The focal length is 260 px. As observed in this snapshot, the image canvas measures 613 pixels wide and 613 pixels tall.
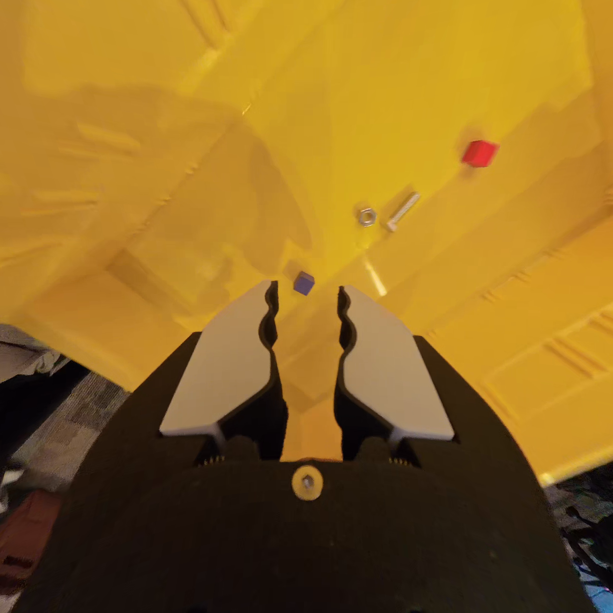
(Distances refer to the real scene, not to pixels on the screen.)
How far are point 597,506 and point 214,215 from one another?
10.849 ft

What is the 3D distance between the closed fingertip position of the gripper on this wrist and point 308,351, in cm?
7.0

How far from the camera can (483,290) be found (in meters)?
0.183

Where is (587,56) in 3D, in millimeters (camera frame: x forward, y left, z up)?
(122, -133, 119)

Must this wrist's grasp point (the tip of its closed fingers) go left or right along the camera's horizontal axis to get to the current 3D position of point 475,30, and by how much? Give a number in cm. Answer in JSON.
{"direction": "right", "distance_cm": 7.6}

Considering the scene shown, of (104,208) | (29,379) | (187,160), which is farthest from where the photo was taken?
(29,379)

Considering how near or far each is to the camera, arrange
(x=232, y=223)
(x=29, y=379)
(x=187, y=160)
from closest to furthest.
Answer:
(x=187, y=160), (x=232, y=223), (x=29, y=379)

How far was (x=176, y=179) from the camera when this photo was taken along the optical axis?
0.427 ft

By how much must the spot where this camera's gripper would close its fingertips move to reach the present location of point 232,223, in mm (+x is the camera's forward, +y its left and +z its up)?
(7, 43, 38)

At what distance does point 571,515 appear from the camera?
1.938 metres

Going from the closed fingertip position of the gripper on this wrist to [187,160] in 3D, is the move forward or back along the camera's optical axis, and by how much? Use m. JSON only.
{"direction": "back", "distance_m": 0.019}

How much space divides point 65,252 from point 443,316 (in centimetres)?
22.1

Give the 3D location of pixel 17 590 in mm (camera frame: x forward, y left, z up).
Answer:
(1179, 1327, -1303)

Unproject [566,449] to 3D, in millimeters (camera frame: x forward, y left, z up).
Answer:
(117, -118, -65)

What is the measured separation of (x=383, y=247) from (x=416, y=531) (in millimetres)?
145

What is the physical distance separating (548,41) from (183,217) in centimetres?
19.8

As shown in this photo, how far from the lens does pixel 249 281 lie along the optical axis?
0.551ft

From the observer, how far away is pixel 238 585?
3.8 cm

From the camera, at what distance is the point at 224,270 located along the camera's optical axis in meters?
0.163

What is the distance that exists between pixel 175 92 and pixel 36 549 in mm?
2057

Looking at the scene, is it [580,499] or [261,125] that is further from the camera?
[580,499]

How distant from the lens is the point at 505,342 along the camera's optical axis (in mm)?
158

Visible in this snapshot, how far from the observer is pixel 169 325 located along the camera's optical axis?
172 mm

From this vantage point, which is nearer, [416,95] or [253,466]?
[253,466]

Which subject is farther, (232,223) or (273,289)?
(232,223)

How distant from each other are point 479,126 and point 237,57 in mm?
124

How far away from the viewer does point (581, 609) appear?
3.9 centimetres
